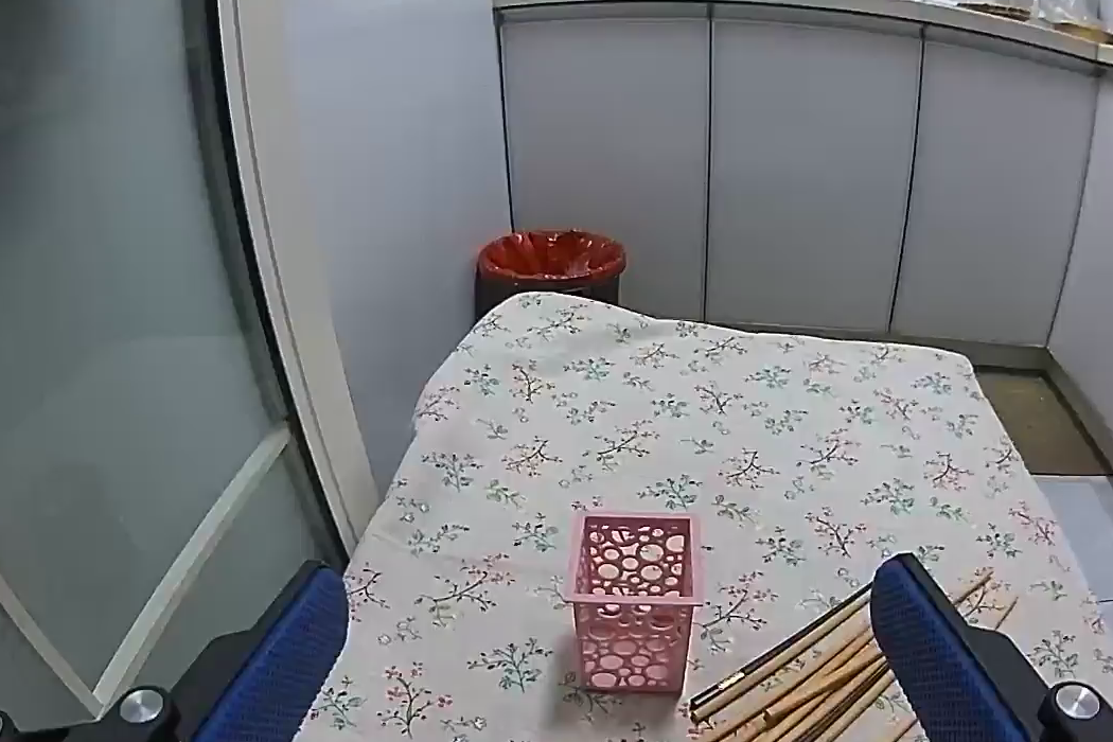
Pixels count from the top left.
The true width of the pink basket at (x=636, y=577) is 69 millimeters.
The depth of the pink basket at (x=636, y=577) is 416 millimeters.
